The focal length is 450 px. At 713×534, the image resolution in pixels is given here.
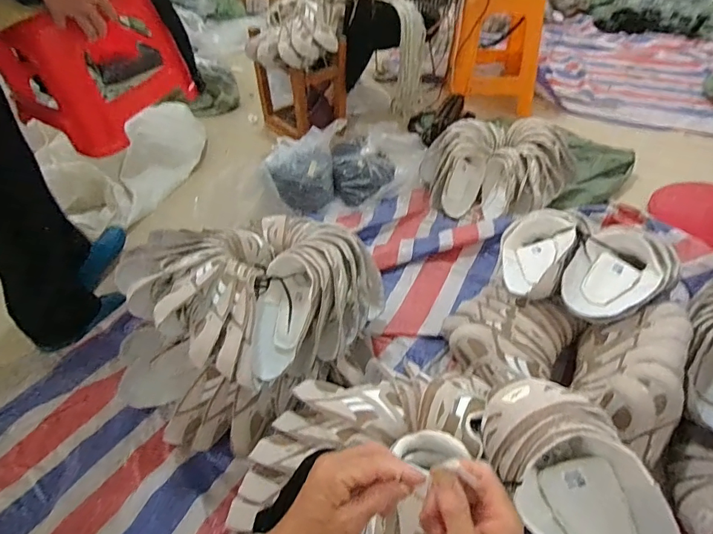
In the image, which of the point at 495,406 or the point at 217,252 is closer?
the point at 495,406

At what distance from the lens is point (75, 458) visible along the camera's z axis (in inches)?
35.09

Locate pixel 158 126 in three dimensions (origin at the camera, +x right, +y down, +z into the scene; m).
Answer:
(-0.703, -0.497, 1.587)

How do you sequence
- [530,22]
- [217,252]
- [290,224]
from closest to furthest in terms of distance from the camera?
[217,252]
[290,224]
[530,22]

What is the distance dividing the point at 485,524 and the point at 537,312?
72.8 cm

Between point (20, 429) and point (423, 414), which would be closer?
point (423, 414)

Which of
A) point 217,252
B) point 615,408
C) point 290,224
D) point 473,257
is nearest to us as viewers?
point 615,408

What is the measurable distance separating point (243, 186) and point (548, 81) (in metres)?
1.504

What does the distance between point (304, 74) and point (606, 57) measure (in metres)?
1.609

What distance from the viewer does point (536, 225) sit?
106.8 cm

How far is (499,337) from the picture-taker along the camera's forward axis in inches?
35.85

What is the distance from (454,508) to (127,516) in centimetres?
74.2

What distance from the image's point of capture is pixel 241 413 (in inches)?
33.91

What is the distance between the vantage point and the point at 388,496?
336 mm

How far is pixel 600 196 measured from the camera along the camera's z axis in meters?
1.434

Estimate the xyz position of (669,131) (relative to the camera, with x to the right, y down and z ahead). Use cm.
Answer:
(122.1, -52.6, 174.6)

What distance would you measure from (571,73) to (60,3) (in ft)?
6.857

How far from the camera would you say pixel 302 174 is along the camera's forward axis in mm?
1395

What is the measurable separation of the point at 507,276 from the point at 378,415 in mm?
492

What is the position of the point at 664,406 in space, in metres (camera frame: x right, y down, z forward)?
(0.520, 0.236, 0.755)

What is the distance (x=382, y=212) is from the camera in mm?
1466

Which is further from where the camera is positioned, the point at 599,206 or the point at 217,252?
the point at 599,206

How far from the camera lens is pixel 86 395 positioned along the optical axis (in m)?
0.973
